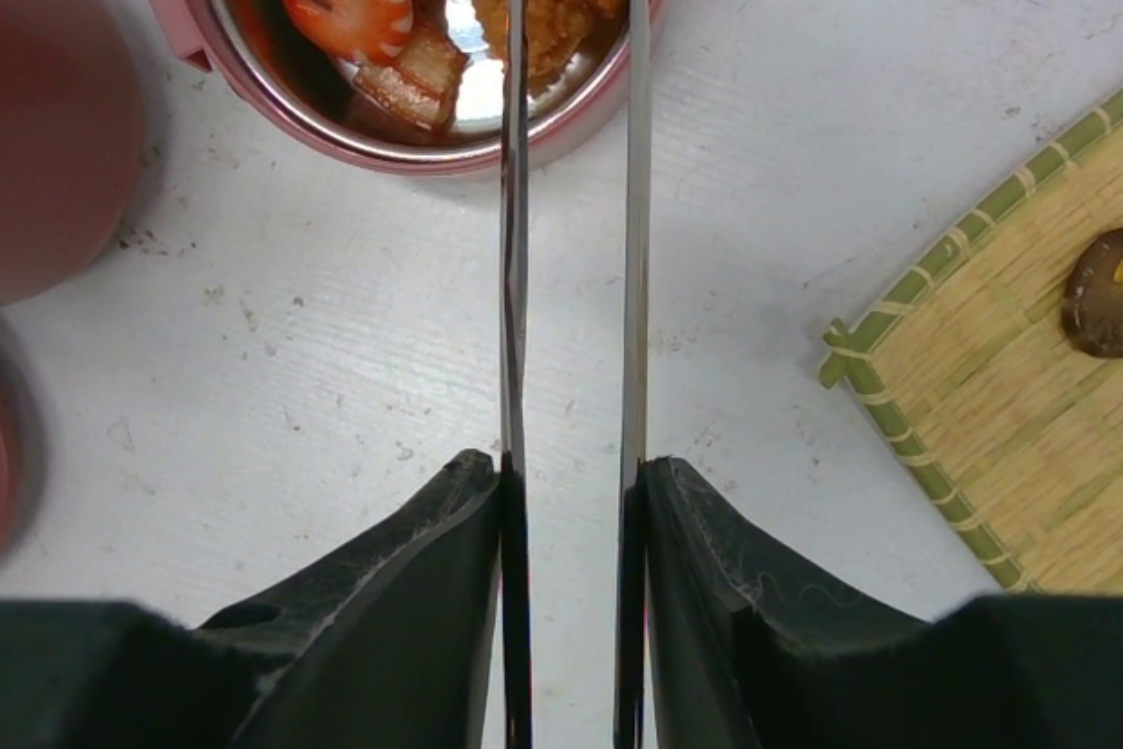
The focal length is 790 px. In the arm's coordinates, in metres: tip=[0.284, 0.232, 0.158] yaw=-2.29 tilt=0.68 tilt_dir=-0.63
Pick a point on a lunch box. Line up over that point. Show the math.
Lunch box: at (46, 107)
Where the gripper would land: (604, 339)
Offset right in the image ~ -0.159 m
Offset up in the image ~ 0.077 m
Image right, in the arm's axes = (cos(yaw), sin(yaw)) = (cos(-2.29), sin(-2.29)) = (-0.659, -0.752)
Image up, in the arm's axes = (-sin(yaw), cos(yaw)) = (0.752, -0.659)
Move = offset right * image right + offset up * image up = -0.159 * (-0.659, -0.752) + 0.077 * (0.752, -0.659) = (0.163, 0.069) m
New position = tip + move = (0.284, 0.232) + (0.163, 0.069) = (0.447, 0.301) m
Distance to move = sqrt(0.163**2 + 0.069**2) = 0.177 m
Lined up before the move (within 0.02 m)? 0.177 >= 0.02, so no
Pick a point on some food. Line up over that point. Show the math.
Food: at (1120, 322)
Where the gripper would land: (604, 339)
Offset right in the image ~ 0.180 m
Offset up in the image ~ 0.010 m
Image right, in the arm's axes = (cos(yaw), sin(yaw)) = (cos(-2.29), sin(-2.29)) = (-0.659, -0.752)
Image up, in the arm's axes = (-sin(yaw), cos(yaw)) = (0.752, -0.659)
Move = offset right * image right + offset up * image up = 0.180 * (-0.659, -0.752) + 0.010 * (0.752, -0.659) = (-0.111, -0.142) m
New position = tip + move = (0.284, 0.232) + (-0.111, -0.142) = (0.173, 0.090) m
Distance to move = sqrt((-0.111)**2 + (-0.142)**2) = 0.180 m
Lined up before the move (within 0.02 m)? 0.180 >= 0.02, so no
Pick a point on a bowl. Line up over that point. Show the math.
Bowl: at (226, 26)
Where the gripper would land: (604, 339)
Offset right in the image ~ -0.108 m
Offset up in the image ~ 0.101 m
Image right, in the arm's axes = (cos(yaw), sin(yaw)) = (cos(-2.29), sin(-2.29)) = (-0.659, -0.752)
Image up, in the arm's axes = (-sin(yaw), cos(yaw)) = (0.752, -0.659)
Move = offset right * image right + offset up * image up = -0.108 * (-0.659, -0.752) + 0.101 * (0.752, -0.659) = (0.147, 0.015) m
New position = tip + move = (0.284, 0.232) + (0.147, 0.015) = (0.431, 0.247) m
Distance to move = sqrt(0.147**2 + 0.015**2) = 0.148 m
Lined up before the move (within 0.02 m)? 0.148 >= 0.02, so no
